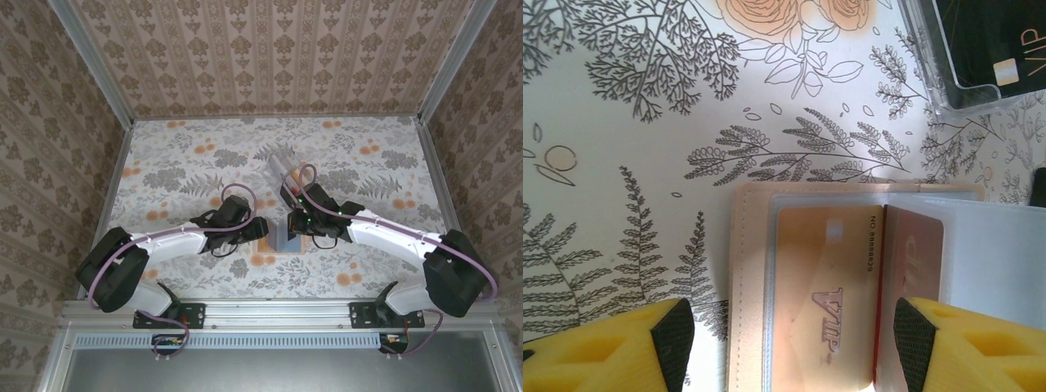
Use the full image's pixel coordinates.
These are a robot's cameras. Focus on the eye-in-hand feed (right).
Where along the depth axis is the black card near (993, 45), counting from the camera?
about 14.2 cm
5 cm: is the red credit card near (914, 258) farther than that from the camera? (yes/no)
yes
distance from camera to the orange-yellow credit card near (826, 286)?
about 12.9 cm
What's the distance between the orange-yellow credit card near (826, 286) and the red credit card near (914, 258)?
about 3.6 cm
Work out which of the spot at (653, 78) and the spot at (898, 260) is closer to the camera.
the spot at (653, 78)
Check: the tan folding wallet near (746, 286) nearer than 30 cm to camera? (yes/no)
yes
If I'm looking through this camera, how far away is the spot at (862, 323)?
about 14.0 cm
So how far away from us is the spot at (934, 306) in this picture?
about 8.1 cm
